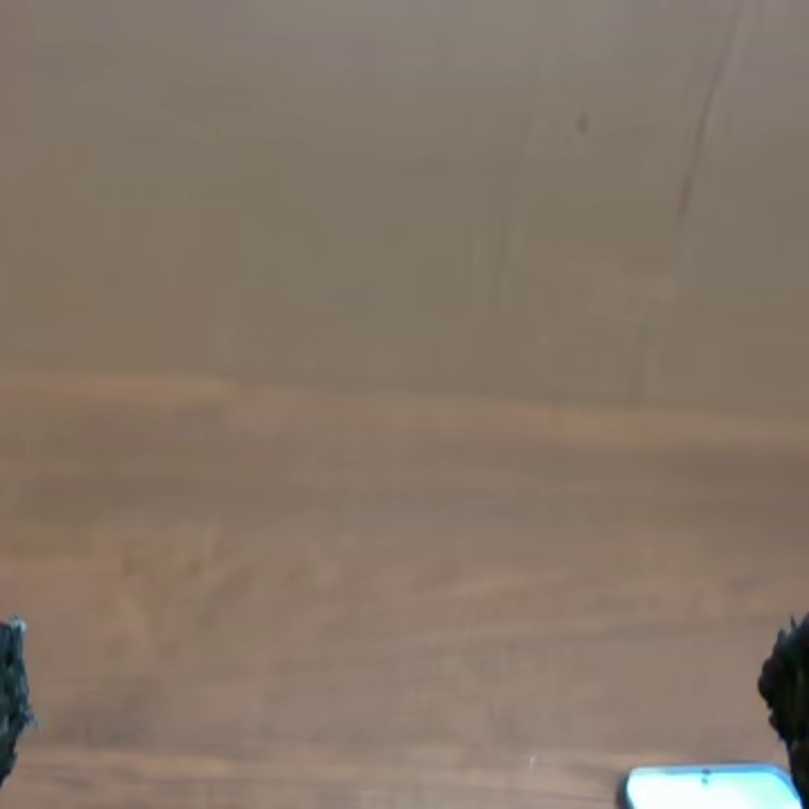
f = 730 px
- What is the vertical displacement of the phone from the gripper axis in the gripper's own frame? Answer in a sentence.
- Moving 20.5 cm down aligns it.
